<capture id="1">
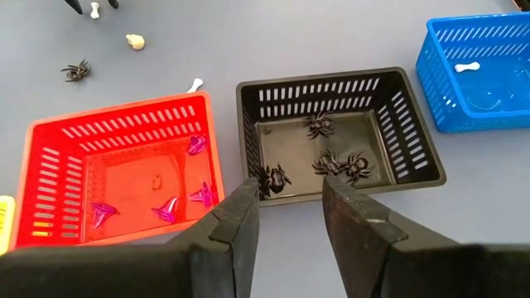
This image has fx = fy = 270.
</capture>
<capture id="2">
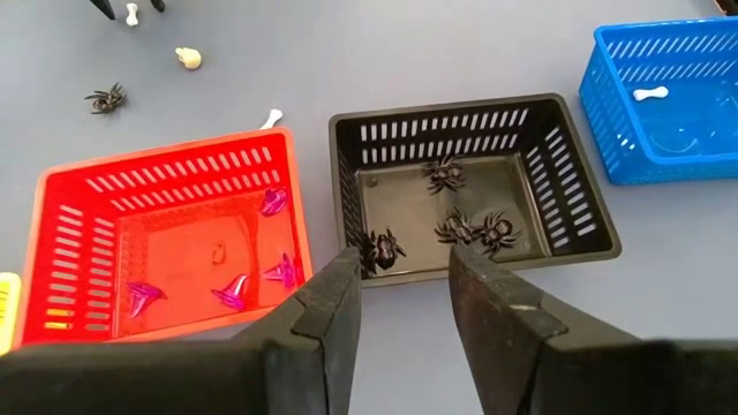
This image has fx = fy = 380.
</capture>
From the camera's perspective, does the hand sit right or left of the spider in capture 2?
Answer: Right.
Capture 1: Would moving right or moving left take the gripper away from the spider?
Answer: Right.
